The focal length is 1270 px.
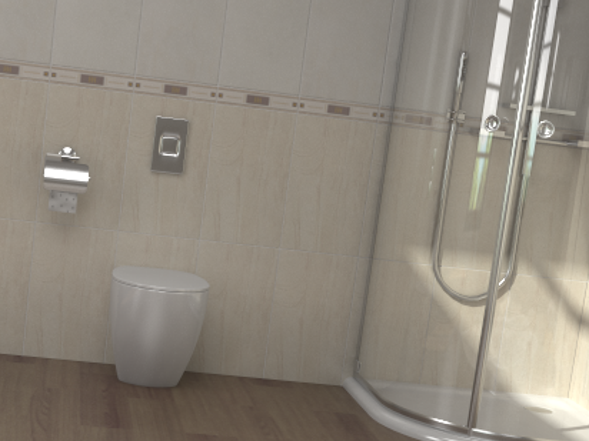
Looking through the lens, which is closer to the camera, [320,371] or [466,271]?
[466,271]

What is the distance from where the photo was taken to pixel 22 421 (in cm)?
370

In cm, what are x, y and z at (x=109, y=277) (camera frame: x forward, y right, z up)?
(466, -69, -21)

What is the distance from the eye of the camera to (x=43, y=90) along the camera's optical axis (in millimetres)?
4548

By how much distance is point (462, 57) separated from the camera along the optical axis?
4149mm

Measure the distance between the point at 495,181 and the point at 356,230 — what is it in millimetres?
855

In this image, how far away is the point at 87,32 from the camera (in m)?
4.56

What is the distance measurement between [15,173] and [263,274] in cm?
99

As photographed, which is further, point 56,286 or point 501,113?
point 56,286

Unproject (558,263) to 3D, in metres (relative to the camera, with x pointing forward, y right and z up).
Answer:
(4.03, 0.82, -0.14)

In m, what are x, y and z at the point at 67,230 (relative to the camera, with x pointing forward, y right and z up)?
(4.61, -0.83, -0.04)

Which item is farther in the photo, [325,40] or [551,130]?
[325,40]

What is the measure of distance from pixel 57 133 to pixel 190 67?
54cm

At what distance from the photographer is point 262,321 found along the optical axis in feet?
15.6

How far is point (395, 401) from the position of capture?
4305 mm

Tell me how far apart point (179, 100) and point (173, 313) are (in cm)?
86

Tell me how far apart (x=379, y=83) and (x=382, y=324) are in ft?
2.98

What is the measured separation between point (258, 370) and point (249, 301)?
0.27m

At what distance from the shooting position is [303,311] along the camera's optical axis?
15.7ft

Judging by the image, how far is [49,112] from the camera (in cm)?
456

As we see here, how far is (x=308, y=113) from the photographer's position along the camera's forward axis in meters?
4.72
